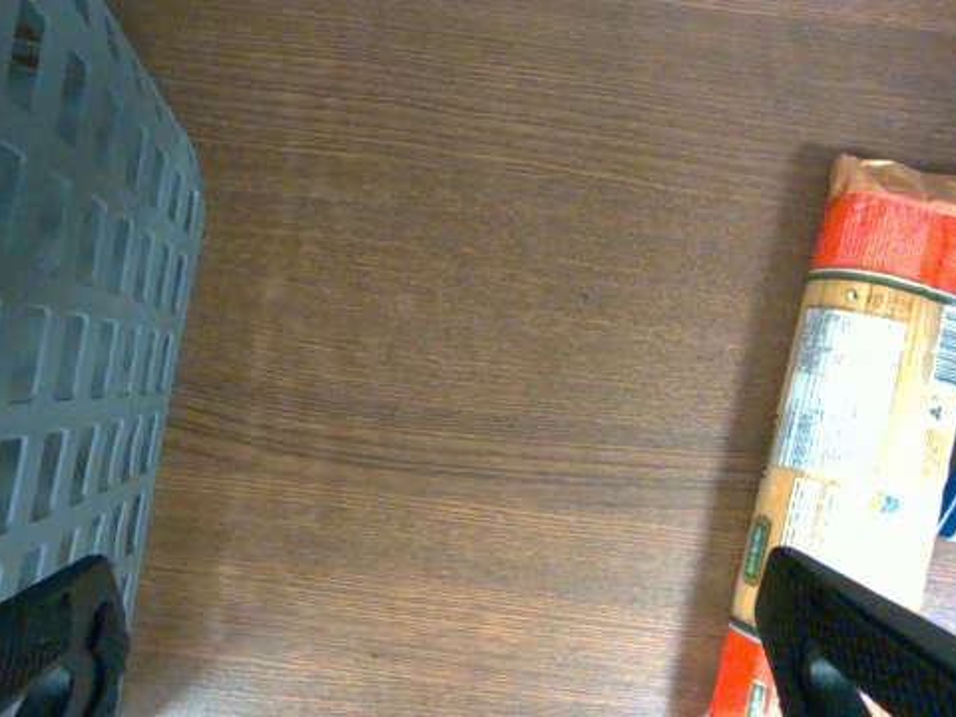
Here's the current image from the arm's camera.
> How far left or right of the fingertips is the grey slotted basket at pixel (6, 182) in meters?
0.12 to the left
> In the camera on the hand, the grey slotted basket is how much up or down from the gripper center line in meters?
0.04 up
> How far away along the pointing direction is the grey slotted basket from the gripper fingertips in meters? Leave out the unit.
0.11
